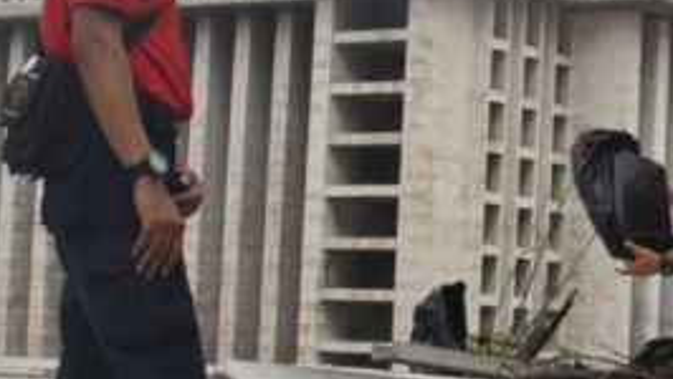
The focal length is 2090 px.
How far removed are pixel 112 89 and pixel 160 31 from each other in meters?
0.31

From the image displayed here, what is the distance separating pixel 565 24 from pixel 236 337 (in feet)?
28.6

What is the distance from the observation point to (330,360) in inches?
1432

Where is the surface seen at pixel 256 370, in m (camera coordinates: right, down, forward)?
(-1.07, 2.44, 28.11)

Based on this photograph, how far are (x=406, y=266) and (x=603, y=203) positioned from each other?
94.6 feet

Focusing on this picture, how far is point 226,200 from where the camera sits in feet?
134

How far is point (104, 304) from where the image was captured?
4.34 meters

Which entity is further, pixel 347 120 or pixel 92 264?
pixel 347 120

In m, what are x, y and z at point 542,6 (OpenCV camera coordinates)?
(3.86, -3.43, 39.33)

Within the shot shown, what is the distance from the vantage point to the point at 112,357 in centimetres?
435

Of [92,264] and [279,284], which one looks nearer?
[92,264]

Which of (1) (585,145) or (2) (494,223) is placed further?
(2) (494,223)

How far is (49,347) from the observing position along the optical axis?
43.7 meters

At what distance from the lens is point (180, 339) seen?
4379 mm

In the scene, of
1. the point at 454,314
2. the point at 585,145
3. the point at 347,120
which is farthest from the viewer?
the point at 347,120

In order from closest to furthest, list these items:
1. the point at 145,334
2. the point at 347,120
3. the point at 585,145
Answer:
1. the point at 145,334
2. the point at 585,145
3. the point at 347,120

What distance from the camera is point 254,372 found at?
2823 centimetres

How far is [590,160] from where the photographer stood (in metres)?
6.49

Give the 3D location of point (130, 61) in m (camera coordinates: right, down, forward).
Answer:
(-0.45, -0.28, 4.52)

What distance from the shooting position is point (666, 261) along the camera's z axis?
20.6 feet

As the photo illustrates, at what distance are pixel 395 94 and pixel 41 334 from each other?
1079 centimetres

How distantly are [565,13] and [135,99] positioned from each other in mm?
36345

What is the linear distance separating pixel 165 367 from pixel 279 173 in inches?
1363
